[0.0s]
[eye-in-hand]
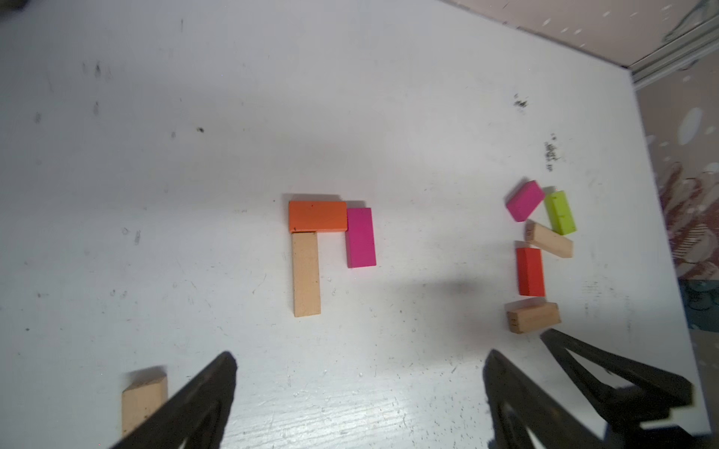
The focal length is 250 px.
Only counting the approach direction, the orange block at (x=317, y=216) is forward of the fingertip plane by 6.7 inches.
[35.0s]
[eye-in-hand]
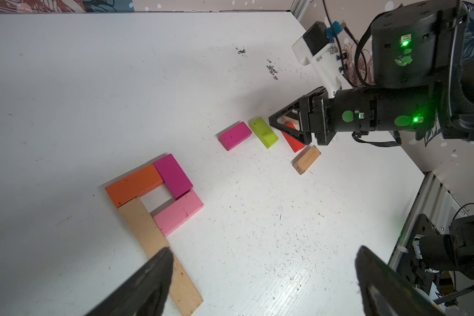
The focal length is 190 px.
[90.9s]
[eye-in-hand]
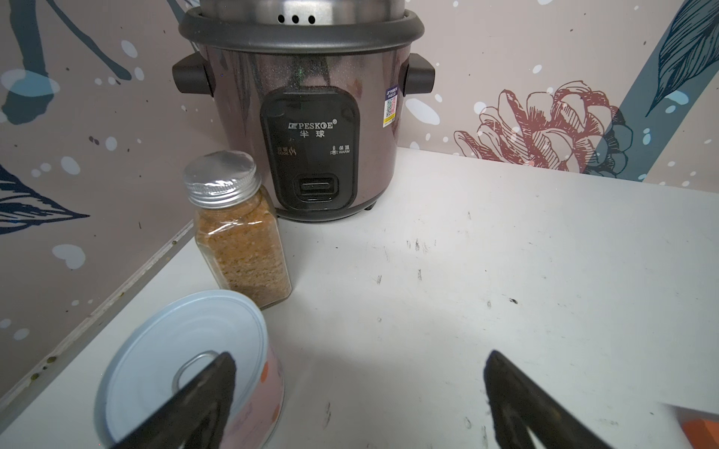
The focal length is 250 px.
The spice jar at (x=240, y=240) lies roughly 4.2 inches from the fingertips.
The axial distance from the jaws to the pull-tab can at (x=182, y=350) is 0.9 inches.
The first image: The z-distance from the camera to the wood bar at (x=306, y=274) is 9.7 inches.
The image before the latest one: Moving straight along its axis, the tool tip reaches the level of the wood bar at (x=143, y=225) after 4.2 inches.
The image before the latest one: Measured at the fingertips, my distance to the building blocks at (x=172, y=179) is 8.7 inches.
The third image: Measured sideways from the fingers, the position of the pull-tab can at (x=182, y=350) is 3.5 inches left.
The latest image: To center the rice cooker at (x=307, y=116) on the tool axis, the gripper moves 1.4 inches left and 2.7 inches up.
